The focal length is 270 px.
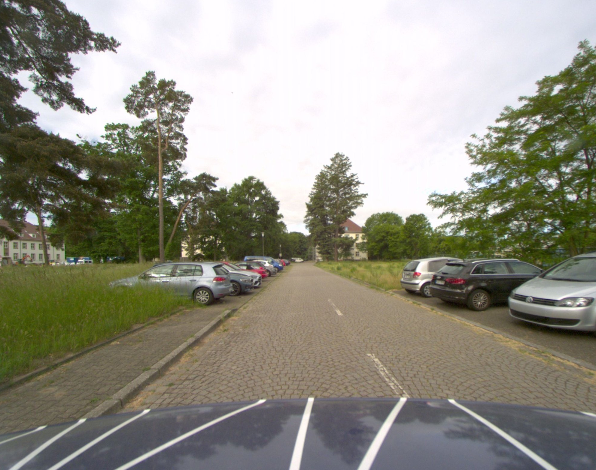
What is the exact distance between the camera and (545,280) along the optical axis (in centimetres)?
596

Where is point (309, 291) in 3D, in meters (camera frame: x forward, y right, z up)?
(12.77, 0.58, -2.73)

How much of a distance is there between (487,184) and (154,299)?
14.4m

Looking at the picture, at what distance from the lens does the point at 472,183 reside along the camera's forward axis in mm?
15254

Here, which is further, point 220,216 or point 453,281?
point 220,216

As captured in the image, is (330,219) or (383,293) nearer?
(383,293)

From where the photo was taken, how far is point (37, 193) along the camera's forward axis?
1180 centimetres

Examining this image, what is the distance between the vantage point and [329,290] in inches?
513

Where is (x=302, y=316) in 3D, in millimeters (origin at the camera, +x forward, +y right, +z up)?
(7752, 159, -2370)

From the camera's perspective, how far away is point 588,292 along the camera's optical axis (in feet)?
15.4

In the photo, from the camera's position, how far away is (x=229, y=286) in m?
10.2

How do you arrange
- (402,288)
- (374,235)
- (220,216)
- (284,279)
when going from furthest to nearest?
(374,235) > (220,216) > (284,279) > (402,288)

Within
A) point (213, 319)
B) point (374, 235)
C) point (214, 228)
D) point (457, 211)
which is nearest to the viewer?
point (213, 319)

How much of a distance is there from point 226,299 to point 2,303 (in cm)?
555

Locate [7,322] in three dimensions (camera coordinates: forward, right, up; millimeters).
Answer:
(4024, -4134, -1261)

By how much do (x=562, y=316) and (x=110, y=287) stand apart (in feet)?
31.3

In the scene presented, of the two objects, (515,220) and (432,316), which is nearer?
(432,316)

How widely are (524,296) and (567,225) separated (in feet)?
25.2

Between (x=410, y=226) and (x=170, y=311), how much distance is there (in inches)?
2392

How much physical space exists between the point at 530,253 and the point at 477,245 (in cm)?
264

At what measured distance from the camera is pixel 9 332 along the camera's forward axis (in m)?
4.07

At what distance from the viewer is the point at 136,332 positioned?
574cm

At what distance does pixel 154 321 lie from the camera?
6.46 meters
